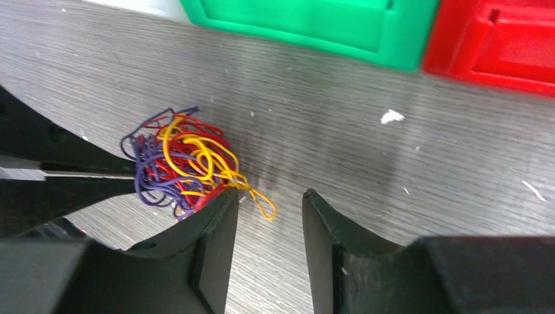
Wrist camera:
The distance from the gripper fingertips to the red bin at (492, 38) is what? Answer in cm. Reply in plain English. 11 cm in a straight line.
